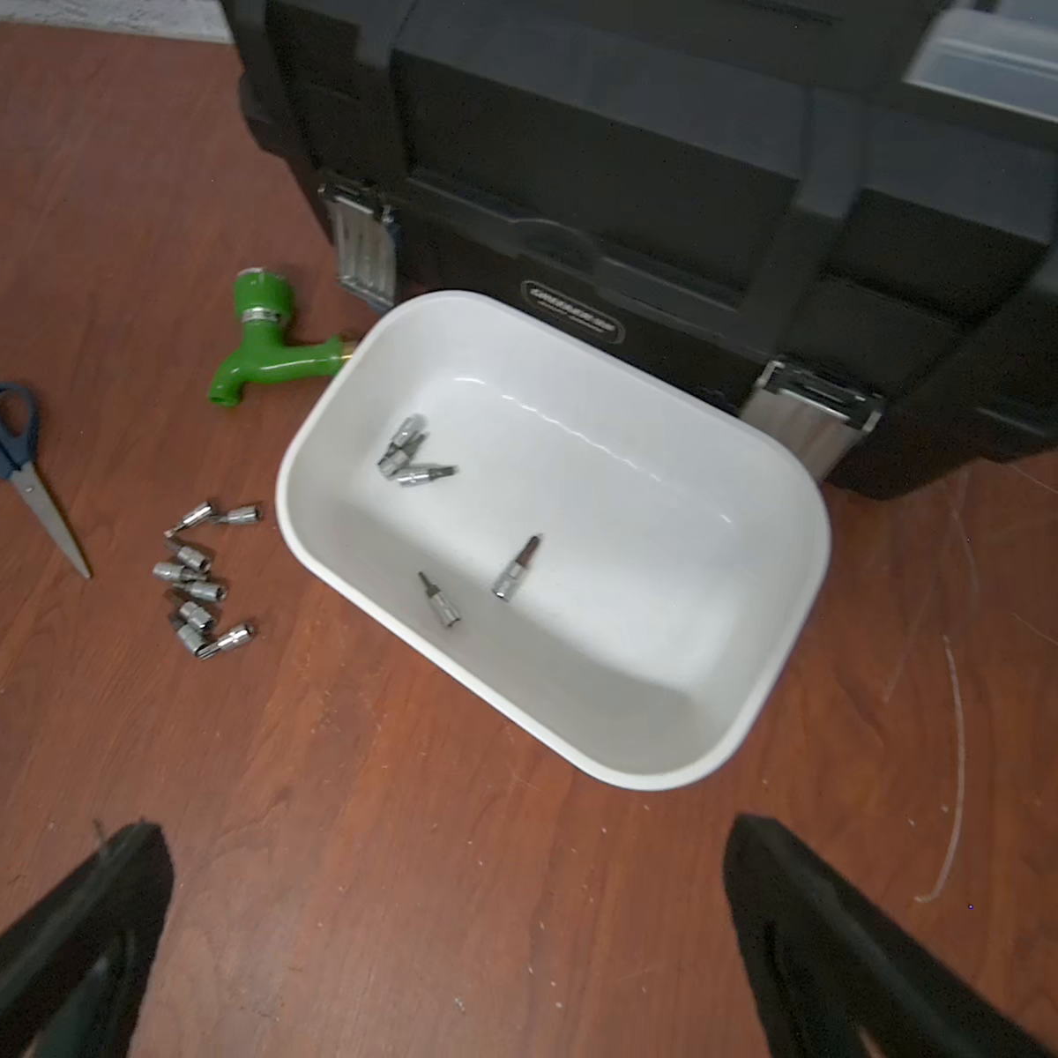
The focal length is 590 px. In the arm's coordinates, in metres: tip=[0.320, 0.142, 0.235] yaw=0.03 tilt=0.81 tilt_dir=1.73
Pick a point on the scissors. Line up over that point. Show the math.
Scissors: at (12, 450)
Spot straight below the gripper: (516, 782)
Offset right in the image: about -0.336 m
Offset up in the image: about 0.191 m
Image right, in the arm's axes = (cos(yaw), sin(yaw)) = (cos(0.03), sin(0.03)) = (1.000, 0.030)
Image up, in the arm's axes = (-sin(yaw), cos(yaw)) = (-0.030, 1.000)
Move = offset right * image right + offset up * image up = -0.336 * (1.000, 0.030) + 0.191 * (-0.030, 1.000) = (-0.342, 0.181) m
New position = tip + move = (0.320, 0.142) + (-0.342, 0.181) = (-0.022, 0.323) m
Distance to move = sqrt((-0.342)^2 + 0.181^2) = 0.387 m
Lined up before the move (within 0.02 m)? 0.387 >= 0.02, so no
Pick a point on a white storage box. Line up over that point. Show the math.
White storage box: at (635, 648)
Spot straight below the gripper: (516, 782)
Offset right in the image: about 0.065 m
Offset up in the image: about 0.062 m
Image right, in the arm's axes = (cos(yaw), sin(yaw)) = (cos(0.03), sin(0.03)) = (1.000, 0.030)
Image up, in the arm's axes = (-sin(yaw), cos(yaw)) = (-0.030, 1.000)
Move = offset right * image right + offset up * image up = 0.065 * (1.000, 0.030) + 0.062 * (-0.030, 1.000) = (0.063, 0.064) m
New position = tip + move = (0.320, 0.142) + (0.063, 0.064) = (0.383, 0.206) m
Distance to move = sqrt(0.063^2 + 0.064^2) = 0.090 m
Lined up before the move (within 0.02 m)? 0.090 >= 0.02, so no
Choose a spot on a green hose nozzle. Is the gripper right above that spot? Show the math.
Green hose nozzle: at (264, 361)
Spot straight below the gripper: (516, 782)
Offset right in the image: about -0.151 m
Offset up in the image: about 0.230 m
Image right, in the arm's axes = (cos(yaw), sin(yaw)) = (cos(0.03), sin(0.03)) = (1.000, 0.030)
Image up, in the arm's axes = (-sin(yaw), cos(yaw)) = (-0.030, 1.000)
Move = offset right * image right + offset up * image up = -0.151 * (1.000, 0.030) + 0.230 * (-0.030, 1.000) = (-0.158, 0.225) m
New position = tip + move = (0.320, 0.142) + (-0.158, 0.225) = (0.162, 0.367) m
Distance to move = sqrt((-0.158)^2 + 0.225^2) = 0.275 m
Lined up (within 0.02 m)? 0.275 >= 0.02, so no
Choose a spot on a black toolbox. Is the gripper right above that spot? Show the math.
Black toolbox: at (859, 248)
Spot straight below the gripper: (516, 782)
Offset right in the image: about 0.128 m
Offset up in the image: about 0.166 m
Image right, in the arm's axes = (cos(yaw), sin(yaw)) = (cos(0.03), sin(0.03)) = (1.000, 0.030)
Image up, in the arm's axes = (-sin(yaw), cos(yaw)) = (-0.030, 1.000)
Move = offset right * image right + offset up * image up = 0.128 * (1.000, 0.030) + 0.166 * (-0.030, 1.000) = (0.123, 0.170) m
New position = tip + move = (0.320, 0.142) + (0.123, 0.170) = (0.443, 0.312) m
Distance to move = sqrt(0.123^2 + 0.170^2) = 0.210 m
Lined up (within 0.02 m)? 0.210 >= 0.02, so no
